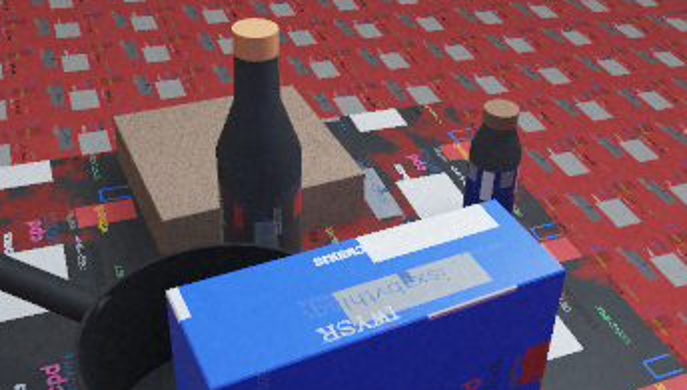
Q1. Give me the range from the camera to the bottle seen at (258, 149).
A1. From the viewpoint of this photo, the bottle seen at (258, 149) is 23.8 inches away.

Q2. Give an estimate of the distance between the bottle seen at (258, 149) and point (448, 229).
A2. distance from the bottle seen at (258, 149) to point (448, 229) is roughly 8.9 inches

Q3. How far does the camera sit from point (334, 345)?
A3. The depth of point (334, 345) is 13.7 inches.

